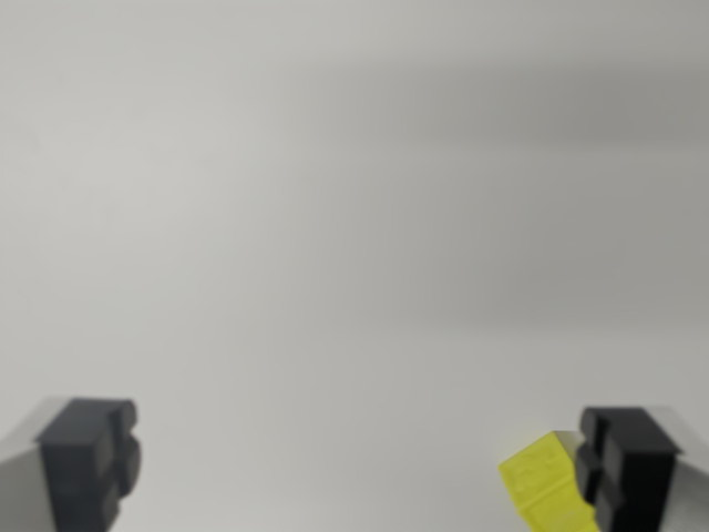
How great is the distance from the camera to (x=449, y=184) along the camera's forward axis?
0.402 m

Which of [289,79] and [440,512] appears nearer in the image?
[289,79]

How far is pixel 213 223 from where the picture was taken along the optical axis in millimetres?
407

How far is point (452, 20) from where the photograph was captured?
0.373 meters

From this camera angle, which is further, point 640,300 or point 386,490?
point 386,490

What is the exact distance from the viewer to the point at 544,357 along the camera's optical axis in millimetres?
441

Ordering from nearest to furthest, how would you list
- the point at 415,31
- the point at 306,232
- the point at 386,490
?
the point at 415,31
the point at 306,232
the point at 386,490

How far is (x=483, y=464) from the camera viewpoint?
467mm

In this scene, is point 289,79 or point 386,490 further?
point 386,490

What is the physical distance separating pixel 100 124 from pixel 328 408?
0.268m

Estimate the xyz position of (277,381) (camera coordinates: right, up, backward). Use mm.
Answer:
(-68, -90, -443)

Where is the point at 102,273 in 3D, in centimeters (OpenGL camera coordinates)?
(-19.2, -0.4, -41.6)

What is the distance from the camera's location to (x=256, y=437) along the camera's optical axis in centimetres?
45.6

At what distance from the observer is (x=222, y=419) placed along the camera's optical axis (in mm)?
451

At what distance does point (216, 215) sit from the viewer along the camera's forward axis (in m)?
0.405

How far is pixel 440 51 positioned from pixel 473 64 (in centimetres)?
2.4

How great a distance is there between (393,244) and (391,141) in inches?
2.92

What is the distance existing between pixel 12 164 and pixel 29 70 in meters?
0.066

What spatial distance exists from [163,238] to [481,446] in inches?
11.77

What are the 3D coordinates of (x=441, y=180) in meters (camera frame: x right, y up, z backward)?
(0.056, 0.063, -0.401)

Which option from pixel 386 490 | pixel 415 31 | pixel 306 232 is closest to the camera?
pixel 415 31

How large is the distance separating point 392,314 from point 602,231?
166 mm

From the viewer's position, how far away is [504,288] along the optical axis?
16.73 inches
